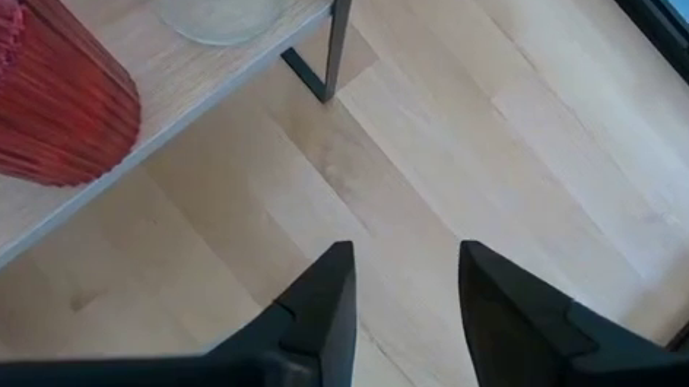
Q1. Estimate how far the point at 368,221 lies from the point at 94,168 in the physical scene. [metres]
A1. 0.204 metres

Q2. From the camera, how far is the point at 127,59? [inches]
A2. 8.1 inches

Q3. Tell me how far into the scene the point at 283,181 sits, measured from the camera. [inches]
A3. 13.8 inches

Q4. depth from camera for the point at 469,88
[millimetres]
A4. 374 millimetres

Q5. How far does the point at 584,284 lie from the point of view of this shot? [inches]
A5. 14.2 inches

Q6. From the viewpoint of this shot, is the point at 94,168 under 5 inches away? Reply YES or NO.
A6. NO

